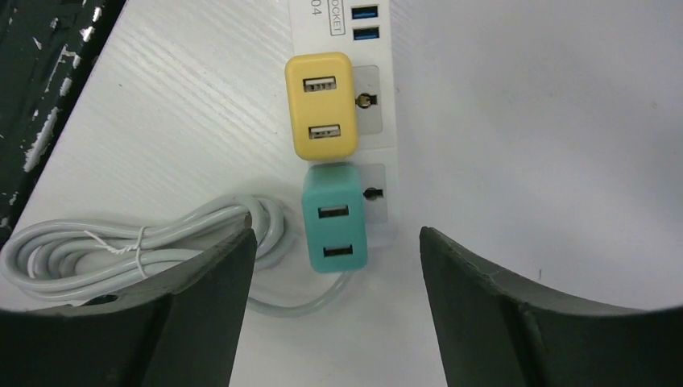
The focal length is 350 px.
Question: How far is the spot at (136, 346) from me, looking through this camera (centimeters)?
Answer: 6.3 cm

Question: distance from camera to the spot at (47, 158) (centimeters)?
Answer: 21.5 cm

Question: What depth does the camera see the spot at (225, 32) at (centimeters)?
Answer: 19.4 cm

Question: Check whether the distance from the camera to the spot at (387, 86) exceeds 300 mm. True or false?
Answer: False

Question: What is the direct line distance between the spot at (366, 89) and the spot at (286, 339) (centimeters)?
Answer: 18.2 cm

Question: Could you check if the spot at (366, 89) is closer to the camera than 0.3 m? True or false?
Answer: True

